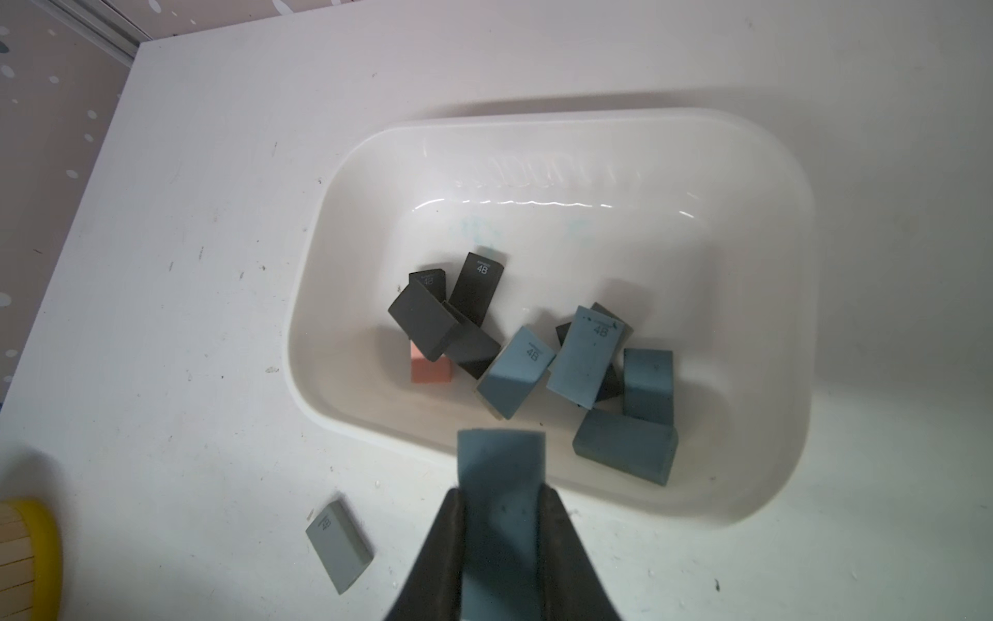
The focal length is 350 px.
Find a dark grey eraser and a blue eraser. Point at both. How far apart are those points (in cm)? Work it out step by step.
Dark grey eraser: at (332, 533), depth ≈ 22.5 cm
Blue eraser: at (515, 371), depth ≈ 19.6 cm
Gap across the image ≈ 15.5 cm
Depth gap = 22.5 − 19.6 = 2.9 cm
Total distance = √(gap across the image² + depth gap²) = √(15.5² + 2.9²) = 15.8 cm
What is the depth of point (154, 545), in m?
0.278
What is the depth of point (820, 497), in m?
0.165
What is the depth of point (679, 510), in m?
0.130
